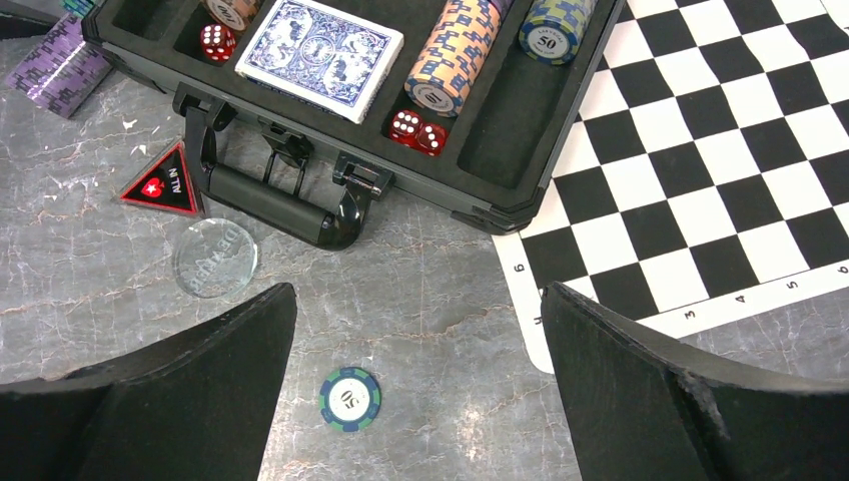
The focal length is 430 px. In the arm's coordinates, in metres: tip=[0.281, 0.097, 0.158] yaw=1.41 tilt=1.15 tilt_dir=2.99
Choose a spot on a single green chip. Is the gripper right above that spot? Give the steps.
Single green chip: at (348, 398)
Where the gripper would land: (425, 323)
Gap right in the image ~ -0.050 m
Gap up in the image ~ -0.048 m
Image right, in the arm's axes = (cos(yaw), sin(yaw)) = (cos(1.41), sin(1.41)) = (0.160, 0.987)
Image up, in the arm's axes = (-sin(yaw), cos(yaw)) = (-0.987, 0.160)
Move = gap right * image right + gap up * image up = -0.050 * (0.160, 0.987) + (-0.048) * (-0.987, 0.160) = (0.039, -0.057) m
New position = tip + move = (0.281, 0.097) + (0.039, -0.057) = (0.320, 0.040) m
Distance to move = sqrt(0.039**2 + (-0.057)**2) = 0.069 m
Lined up (within 0.02 m)? 0.069 >= 0.02, so no
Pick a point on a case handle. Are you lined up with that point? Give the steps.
Case handle: at (274, 203)
Where the gripper would land: (425, 323)
Gap right in the image ~ -0.101 m
Gap up in the image ~ 0.077 m
Image right, in the arm's axes = (cos(yaw), sin(yaw)) = (cos(1.41), sin(1.41)) = (0.160, 0.987)
Image up, in the arm's axes = (-sin(yaw), cos(yaw)) = (-0.987, 0.160)
Move = gap right * image right + gap up * image up = -0.101 * (0.160, 0.987) + 0.077 * (-0.987, 0.160) = (-0.092, -0.087) m
New position = tip + move = (0.281, 0.097) + (-0.092, -0.087) = (0.189, 0.010) m
Distance to move = sqrt((-0.092)**2 + (-0.087)**2) = 0.127 m
Lined up (within 0.02 m)? 0.127 >= 0.02, so no
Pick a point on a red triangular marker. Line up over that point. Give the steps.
Red triangular marker: at (161, 184)
Where the gripper would land: (425, 323)
Gap right in the image ~ -0.192 m
Gap up in the image ~ 0.098 m
Image right, in the arm's axes = (cos(yaw), sin(yaw)) = (cos(1.41), sin(1.41)) = (0.160, 0.987)
Image up, in the arm's axes = (-sin(yaw), cos(yaw)) = (-0.987, 0.160)
Move = gap right * image right + gap up * image up = -0.192 * (0.160, 0.987) + 0.098 * (-0.987, 0.160) = (-0.127, -0.174) m
New position = tip + move = (0.281, 0.097) + (-0.127, -0.174) = (0.154, -0.077) m
Distance to move = sqrt((-0.127)**2 + (-0.174)**2) = 0.215 m
Lined up before the move (within 0.02 m)? 0.215 >= 0.02, so no
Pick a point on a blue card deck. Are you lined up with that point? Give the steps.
Blue card deck: at (319, 45)
Where the gripper would land: (425, 323)
Gap right in the image ~ -0.067 m
Gap up in the image ~ 0.170 m
Image right, in the arm's axes = (cos(yaw), sin(yaw)) = (cos(1.41), sin(1.41)) = (0.160, 0.987)
Image up, in the arm's axes = (-sin(yaw), cos(yaw)) = (-0.987, 0.160)
Move = gap right * image right + gap up * image up = -0.067 * (0.160, 0.987) + 0.170 * (-0.987, 0.160) = (-0.179, -0.039) m
New position = tip + move = (0.281, 0.097) + (-0.179, -0.039) = (0.102, 0.058) m
Distance to move = sqrt((-0.179)**2 + (-0.039)**2) = 0.183 m
Lined up (within 0.02 m)? 0.183 >= 0.02, so no
